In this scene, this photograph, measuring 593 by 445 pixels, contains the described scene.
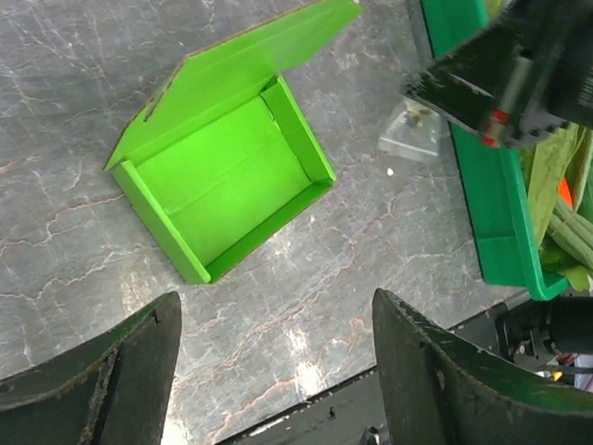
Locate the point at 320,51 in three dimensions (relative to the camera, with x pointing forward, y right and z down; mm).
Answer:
(373, 18, -135)

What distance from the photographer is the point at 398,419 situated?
117mm

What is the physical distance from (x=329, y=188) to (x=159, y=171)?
0.118 m

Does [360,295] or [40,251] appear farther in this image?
[360,295]

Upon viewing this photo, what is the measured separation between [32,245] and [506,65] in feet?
0.909

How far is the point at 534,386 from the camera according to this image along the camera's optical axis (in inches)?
3.00

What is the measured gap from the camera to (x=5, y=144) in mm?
233

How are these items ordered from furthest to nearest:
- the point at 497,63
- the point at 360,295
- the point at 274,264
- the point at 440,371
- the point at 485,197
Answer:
the point at 485,197, the point at 360,295, the point at 274,264, the point at 497,63, the point at 440,371

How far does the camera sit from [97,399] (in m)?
0.080

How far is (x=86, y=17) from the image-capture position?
26.7 cm

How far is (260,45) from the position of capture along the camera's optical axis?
0.685ft

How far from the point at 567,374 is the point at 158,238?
52.0 cm

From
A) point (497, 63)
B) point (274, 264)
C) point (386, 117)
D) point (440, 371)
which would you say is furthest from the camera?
point (386, 117)

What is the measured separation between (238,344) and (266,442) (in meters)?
0.068

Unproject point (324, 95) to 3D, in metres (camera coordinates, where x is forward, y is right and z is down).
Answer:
(0.369, 0.022, -0.099)

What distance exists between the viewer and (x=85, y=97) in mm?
261

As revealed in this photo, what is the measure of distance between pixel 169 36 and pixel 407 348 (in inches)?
10.31

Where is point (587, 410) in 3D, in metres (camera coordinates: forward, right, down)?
(0.047, 0.030, 0.019)

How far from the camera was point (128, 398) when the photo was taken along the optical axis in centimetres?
9.6

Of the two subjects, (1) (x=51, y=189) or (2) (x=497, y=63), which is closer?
(1) (x=51, y=189)

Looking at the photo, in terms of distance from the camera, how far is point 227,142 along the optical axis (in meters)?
0.310

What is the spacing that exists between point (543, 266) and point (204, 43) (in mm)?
389

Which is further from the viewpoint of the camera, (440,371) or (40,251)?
(40,251)
